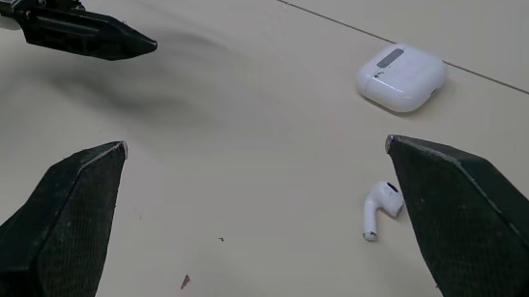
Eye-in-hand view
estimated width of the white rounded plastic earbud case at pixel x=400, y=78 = 4.3 cm
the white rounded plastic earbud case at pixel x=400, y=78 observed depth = 22.9 cm
